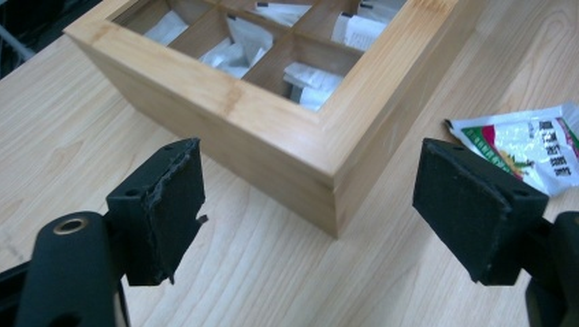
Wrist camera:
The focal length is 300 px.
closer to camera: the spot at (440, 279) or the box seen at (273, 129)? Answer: the box seen at (273, 129)
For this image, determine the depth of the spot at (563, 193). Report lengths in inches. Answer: 7.2 in
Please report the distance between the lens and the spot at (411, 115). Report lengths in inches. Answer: 7.8 in
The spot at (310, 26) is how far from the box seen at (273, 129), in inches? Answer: 3.9 in
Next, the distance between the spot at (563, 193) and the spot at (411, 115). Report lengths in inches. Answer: 4.1 in
